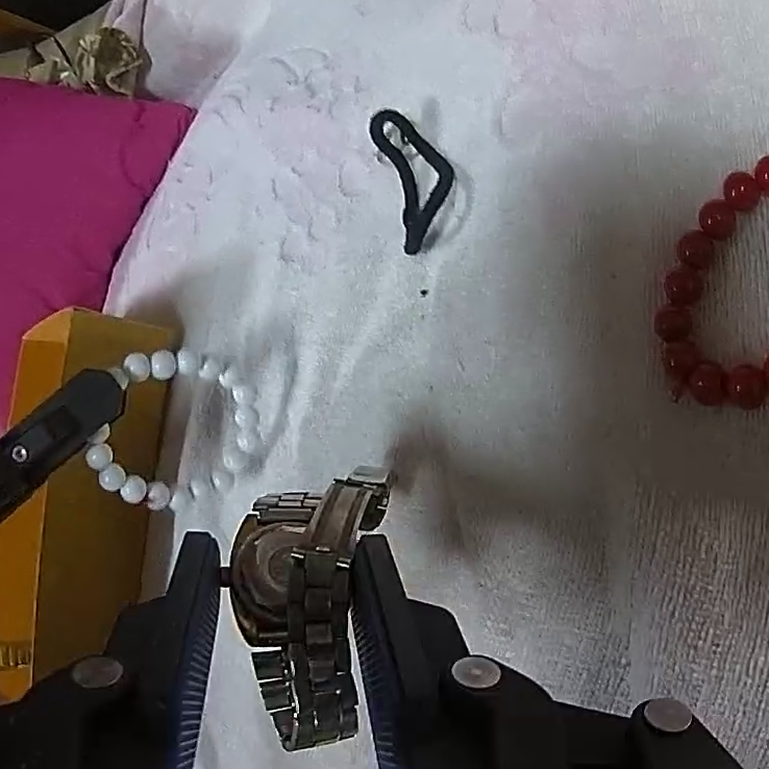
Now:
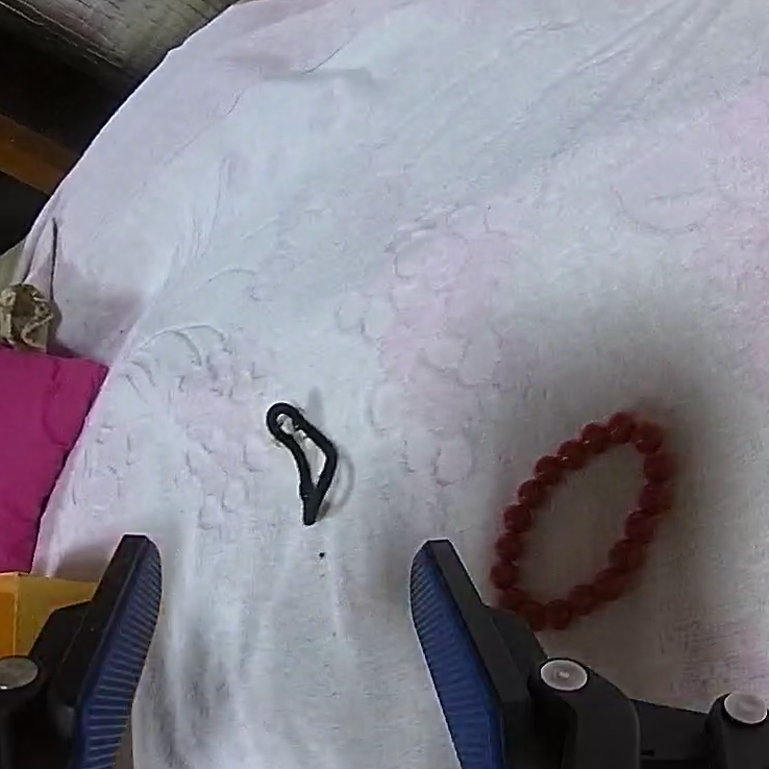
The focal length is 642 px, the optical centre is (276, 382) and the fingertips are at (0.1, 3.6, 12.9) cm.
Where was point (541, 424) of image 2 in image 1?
[726, 140]
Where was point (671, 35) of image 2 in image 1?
out of view
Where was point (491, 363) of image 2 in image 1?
[660, 64]
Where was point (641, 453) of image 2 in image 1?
out of view
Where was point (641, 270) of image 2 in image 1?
out of view
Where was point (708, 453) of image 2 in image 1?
out of view
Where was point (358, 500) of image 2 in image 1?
[476, 226]
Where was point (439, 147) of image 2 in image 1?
out of view
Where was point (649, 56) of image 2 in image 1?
out of view
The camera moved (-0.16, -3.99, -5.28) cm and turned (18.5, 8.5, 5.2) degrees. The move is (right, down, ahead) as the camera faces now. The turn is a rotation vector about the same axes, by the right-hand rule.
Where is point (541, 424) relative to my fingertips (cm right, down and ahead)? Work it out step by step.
In image 1: (726, 140)
Lens distortion: too large to triangulate
Depth: about 20.3 cm
Right of the camera: about 8.9 cm
Down from the camera: about 1.4 cm
Offset = (right, down, depth) - fingertips = (8.9, 1.4, 20.3) - (0.1, 3.6, 12.9) = (8.8, -2.2, 7.4) cm
Between the fingers? no
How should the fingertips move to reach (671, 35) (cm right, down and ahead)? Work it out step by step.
In image 1: out of view, so can't triangulate
Depth: about 19.6 cm
Right of the camera: about 16.1 cm
Down from the camera: about -14.2 cm
Offset = (right, down, depth) - fingertips = (16.1, -14.2, 19.6) - (0.1, 3.6, 12.9) = (16.0, -17.8, 6.7) cm
Between the fingers? no
